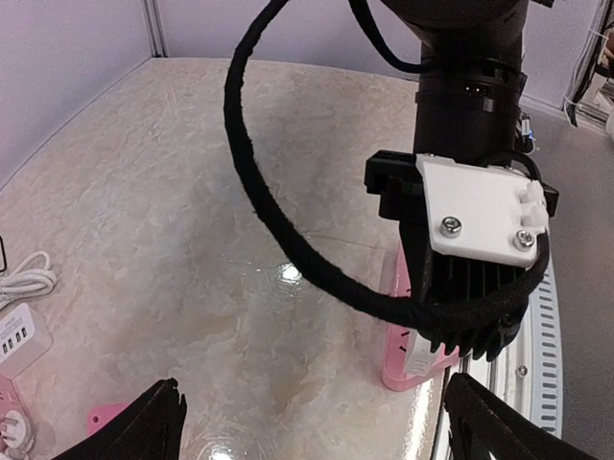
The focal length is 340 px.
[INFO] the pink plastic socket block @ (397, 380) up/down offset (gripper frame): 12.8 cm down
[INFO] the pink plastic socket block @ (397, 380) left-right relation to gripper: right
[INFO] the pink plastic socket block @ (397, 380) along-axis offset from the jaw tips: 10.5 cm
